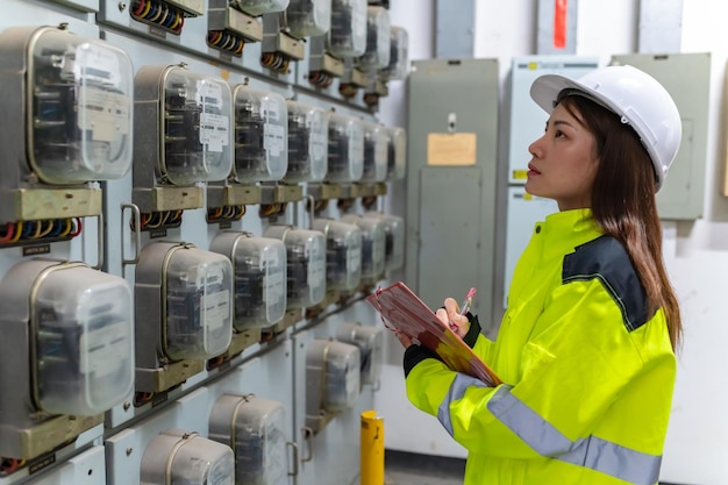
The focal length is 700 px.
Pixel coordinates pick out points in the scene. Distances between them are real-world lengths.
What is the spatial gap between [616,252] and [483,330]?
2.08m

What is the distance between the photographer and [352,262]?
2566 millimetres

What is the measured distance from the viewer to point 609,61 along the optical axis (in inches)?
125

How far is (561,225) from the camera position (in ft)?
4.73

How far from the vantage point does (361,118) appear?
3.08 metres

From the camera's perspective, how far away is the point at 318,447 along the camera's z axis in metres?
2.66

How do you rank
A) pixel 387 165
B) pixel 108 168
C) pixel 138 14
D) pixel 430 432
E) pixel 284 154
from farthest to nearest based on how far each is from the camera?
pixel 430 432 > pixel 387 165 > pixel 284 154 > pixel 138 14 > pixel 108 168

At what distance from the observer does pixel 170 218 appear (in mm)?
1602

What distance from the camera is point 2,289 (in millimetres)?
1133

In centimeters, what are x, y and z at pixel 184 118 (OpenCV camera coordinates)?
(-38, -27, 150)

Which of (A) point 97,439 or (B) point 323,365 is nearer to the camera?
(A) point 97,439

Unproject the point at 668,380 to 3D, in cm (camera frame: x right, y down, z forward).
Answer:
(58, 26, 134)

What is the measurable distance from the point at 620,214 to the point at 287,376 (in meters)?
1.34

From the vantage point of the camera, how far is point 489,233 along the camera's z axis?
11.0 feet

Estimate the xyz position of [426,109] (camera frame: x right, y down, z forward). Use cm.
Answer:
(30, -63, 335)

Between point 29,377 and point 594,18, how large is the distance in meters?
2.94

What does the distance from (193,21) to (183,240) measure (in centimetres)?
52

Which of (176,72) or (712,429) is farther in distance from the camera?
(712,429)

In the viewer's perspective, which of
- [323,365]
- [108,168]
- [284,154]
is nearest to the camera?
[108,168]

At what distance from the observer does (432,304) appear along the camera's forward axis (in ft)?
11.1

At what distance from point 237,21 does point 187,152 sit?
1.47 feet

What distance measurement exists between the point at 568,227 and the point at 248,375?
3.49ft

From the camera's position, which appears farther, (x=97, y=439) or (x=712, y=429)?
(x=712, y=429)
